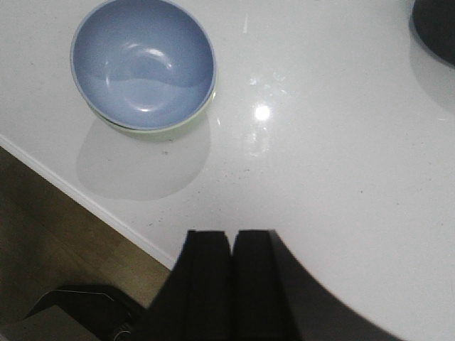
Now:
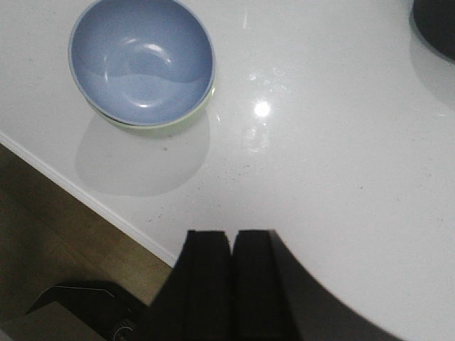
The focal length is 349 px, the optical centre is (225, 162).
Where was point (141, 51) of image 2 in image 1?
[143, 56]
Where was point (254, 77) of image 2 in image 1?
[254, 82]
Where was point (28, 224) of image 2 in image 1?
[28, 228]
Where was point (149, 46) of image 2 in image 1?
[150, 51]
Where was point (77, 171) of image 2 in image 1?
[77, 175]
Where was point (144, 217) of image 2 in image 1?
[145, 220]
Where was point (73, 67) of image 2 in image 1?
[75, 72]
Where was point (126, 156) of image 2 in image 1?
[126, 160]
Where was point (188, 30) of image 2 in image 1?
[189, 35]
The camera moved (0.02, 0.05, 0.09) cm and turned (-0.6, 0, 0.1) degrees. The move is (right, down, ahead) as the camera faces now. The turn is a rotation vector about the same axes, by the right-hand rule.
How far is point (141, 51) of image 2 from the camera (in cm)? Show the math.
Same point in image 1: (143, 56)
Lens distortion: small
Without the rotation = (143, 56) rotated by (0.6, 0, -0.1) degrees = (143, 52)
Parallax in x = 143 − 141 = 2 px, too small to triangulate
Depth ≈ 38.5 cm
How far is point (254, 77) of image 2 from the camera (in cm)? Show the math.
Same point in image 1: (254, 82)
Lens distortion: small
Without the rotation = (254, 82) rotated by (0.6, 0, -0.1) degrees = (254, 78)
Parallax in y = 78 − 77 = 1 px, too small to triangulate
Depth ≈ 41.8 cm
